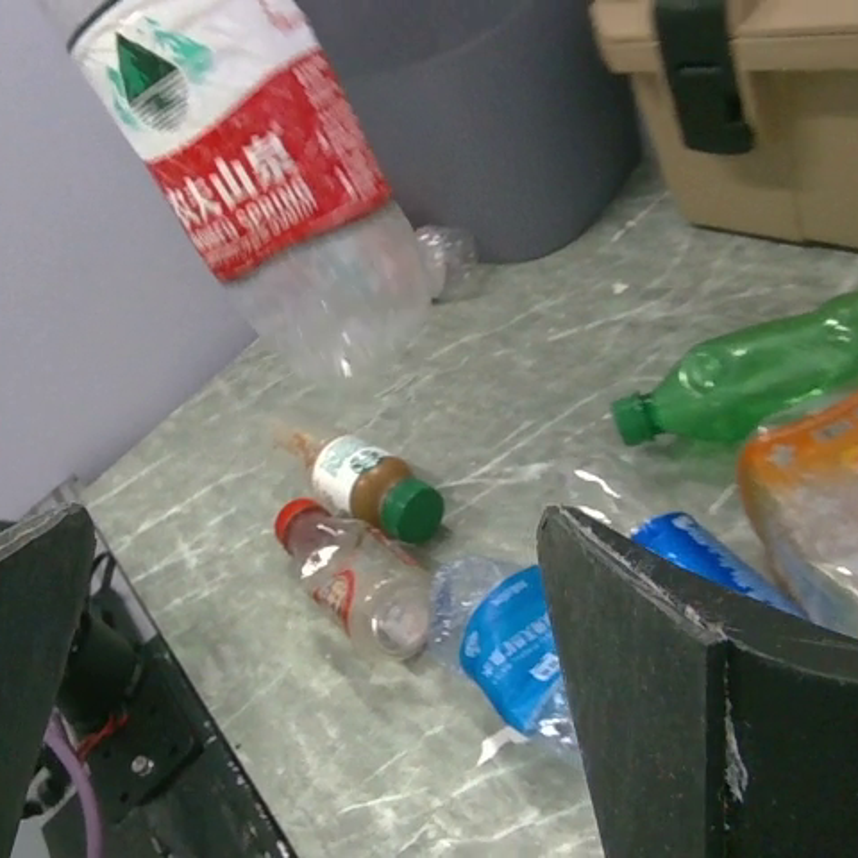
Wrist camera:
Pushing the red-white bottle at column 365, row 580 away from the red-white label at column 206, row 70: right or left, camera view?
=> right
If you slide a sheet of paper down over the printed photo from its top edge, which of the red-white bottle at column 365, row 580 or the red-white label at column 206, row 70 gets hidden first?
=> the red-white label
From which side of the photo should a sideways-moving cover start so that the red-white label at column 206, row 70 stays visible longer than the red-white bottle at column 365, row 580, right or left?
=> right
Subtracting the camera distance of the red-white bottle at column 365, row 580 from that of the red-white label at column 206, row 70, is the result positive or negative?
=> negative
